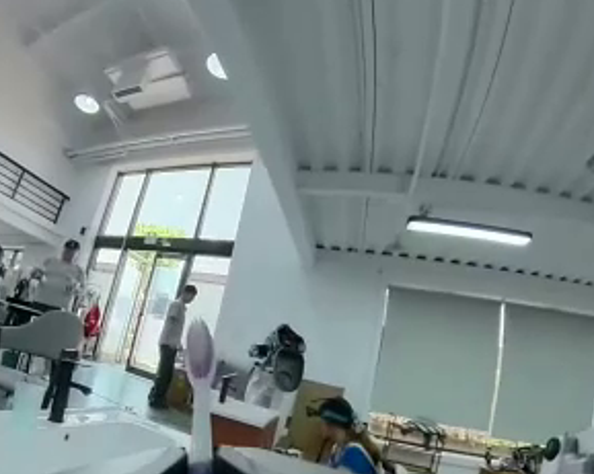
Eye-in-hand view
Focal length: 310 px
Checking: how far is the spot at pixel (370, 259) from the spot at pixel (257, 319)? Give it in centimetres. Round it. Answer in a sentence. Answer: The Euclidean distance from the spot at pixel (370, 259) to the spot at pixel (257, 319) measures 184 cm.
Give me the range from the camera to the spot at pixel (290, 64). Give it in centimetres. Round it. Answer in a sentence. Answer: The depth of the spot at pixel (290, 64) is 195 cm.
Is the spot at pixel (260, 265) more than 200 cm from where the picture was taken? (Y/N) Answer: Y
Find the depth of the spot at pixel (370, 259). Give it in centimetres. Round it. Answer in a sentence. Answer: From where the picture was taken, the spot at pixel (370, 259) is about 465 cm away.
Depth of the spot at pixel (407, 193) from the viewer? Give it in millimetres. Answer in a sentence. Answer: The z-distance from the camera to the spot at pixel (407, 193) is 2733 mm.
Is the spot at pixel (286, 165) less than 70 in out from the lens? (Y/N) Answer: N
